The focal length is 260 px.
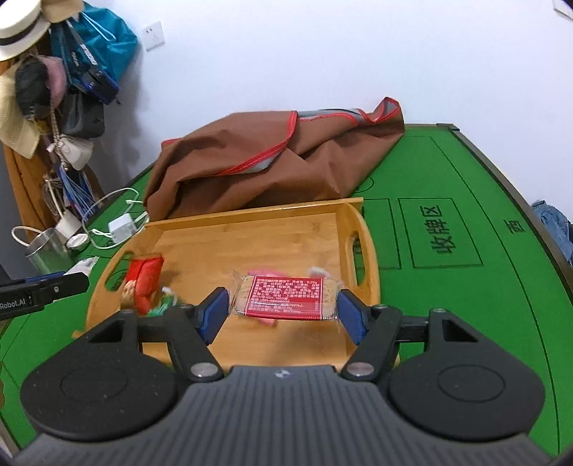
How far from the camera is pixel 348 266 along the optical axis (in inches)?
11.32

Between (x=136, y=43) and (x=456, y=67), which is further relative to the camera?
(x=136, y=43)

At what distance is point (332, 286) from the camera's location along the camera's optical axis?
0.150 metres

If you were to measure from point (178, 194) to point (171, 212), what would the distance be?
4.3cm

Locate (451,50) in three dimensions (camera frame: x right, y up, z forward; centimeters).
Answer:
(47.8, 50.4, 51.4)

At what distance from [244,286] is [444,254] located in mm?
263

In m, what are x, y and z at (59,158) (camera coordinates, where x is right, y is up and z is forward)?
(-0.811, 0.256, 0.694)

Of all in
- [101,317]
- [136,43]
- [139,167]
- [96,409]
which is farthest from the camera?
[139,167]

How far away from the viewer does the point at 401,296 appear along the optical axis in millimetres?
260

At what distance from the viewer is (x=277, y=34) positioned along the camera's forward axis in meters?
0.622

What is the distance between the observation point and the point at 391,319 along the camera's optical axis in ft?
0.273

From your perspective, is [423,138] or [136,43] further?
[136,43]

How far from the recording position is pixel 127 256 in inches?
15.66

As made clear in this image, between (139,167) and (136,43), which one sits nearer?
(136,43)

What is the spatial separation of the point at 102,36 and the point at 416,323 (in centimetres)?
104.3

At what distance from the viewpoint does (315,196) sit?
0.385 meters

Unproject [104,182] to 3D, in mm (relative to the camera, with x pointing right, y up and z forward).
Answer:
(-904, 233, 1125)

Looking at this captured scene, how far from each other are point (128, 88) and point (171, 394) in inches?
43.59

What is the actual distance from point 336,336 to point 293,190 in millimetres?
218

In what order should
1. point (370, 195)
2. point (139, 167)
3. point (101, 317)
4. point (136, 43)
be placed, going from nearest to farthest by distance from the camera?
point (101, 317) → point (370, 195) → point (136, 43) → point (139, 167)

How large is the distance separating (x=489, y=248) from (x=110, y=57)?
1087 mm

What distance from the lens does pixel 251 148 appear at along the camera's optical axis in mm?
409

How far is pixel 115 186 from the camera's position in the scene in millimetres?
1123
